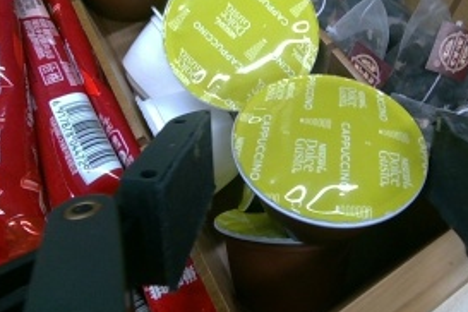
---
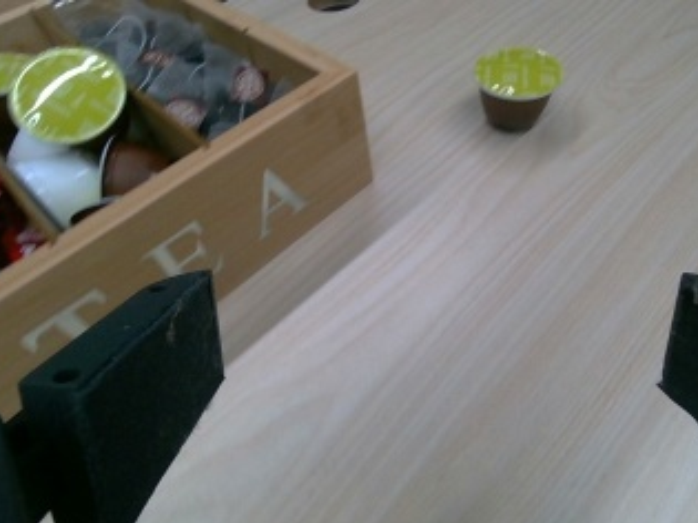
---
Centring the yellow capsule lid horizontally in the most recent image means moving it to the right.
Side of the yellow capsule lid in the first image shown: right.
